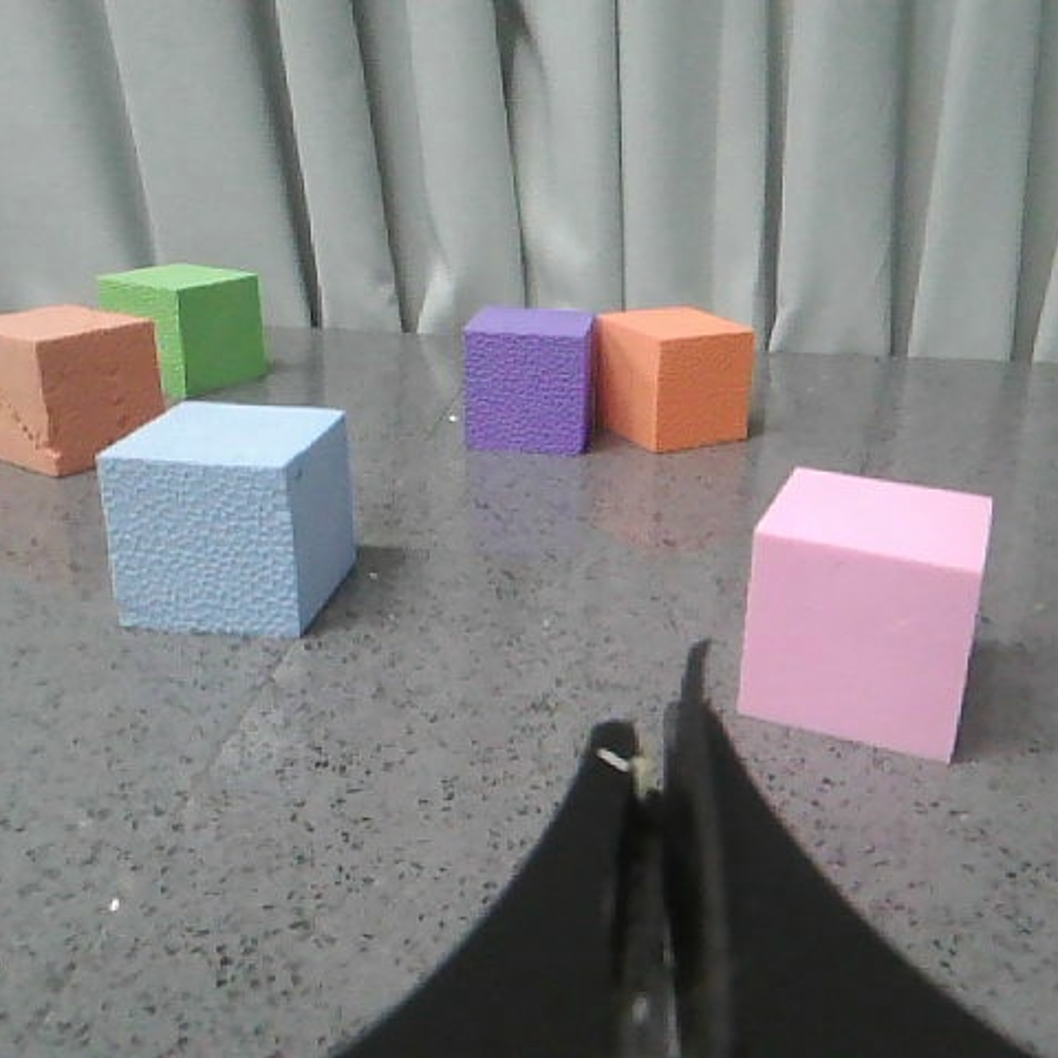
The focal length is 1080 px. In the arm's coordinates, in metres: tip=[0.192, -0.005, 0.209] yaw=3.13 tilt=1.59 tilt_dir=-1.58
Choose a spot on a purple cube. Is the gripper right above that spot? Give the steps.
Purple cube: at (525, 353)
Where the gripper would land: below the picture
Error right in the picture ≈ -0.063 m
Error up in the picture ≈ 0.420 m
Picture right, in the arm's axes = (cos(yaw), sin(yaw)) = (cos(3.13), sin(3.13)) = (-1.000, 0.012)
Picture up, in the arm's axes = (-sin(yaw), cos(yaw)) = (-0.012, -1.000)
Move = error right * picture right + error up * picture up = -0.063 * (-1.000, 0.012) + 0.420 * (-0.012, -1.000) = (0.058, -0.421) m
Target = tip + move = (0.192, -0.005) + (0.058, -0.421) = (0.250, -0.426) m
Length of the move = sqrt(0.058^2 + (-0.421)^2) = 0.425 m
Lined up (within 0.02 m)? 0.425 >= 0.02, so no
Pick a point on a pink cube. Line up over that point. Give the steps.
Pink cube: at (869, 567)
Where the gripper would land: below the picture
Error right in the picture ≈ 0.058 m
Error up in the picture ≈ 0.174 m
Picture right, in the arm's axes = (cos(yaw), sin(yaw)) = (cos(3.13), sin(3.13)) = (-1.000, 0.012)
Picture up, in the arm's axes = (-sin(yaw), cos(yaw)) = (-0.012, -1.000)
Move = error right * picture right + error up * picture up = 0.058 * (-1.000, 0.012) + 0.174 * (-0.012, -1.000) = (-0.060, -0.173) m
Target = tip + move = (0.192, -0.005) + (-0.060, -0.173) = (0.132, -0.178) m
Length of the move = sqrt((-0.060)^2 + (-0.173)^2) = 0.183 m
Lined up to begin with (within 0.02 m)? 0.183 >= 0.02, so no
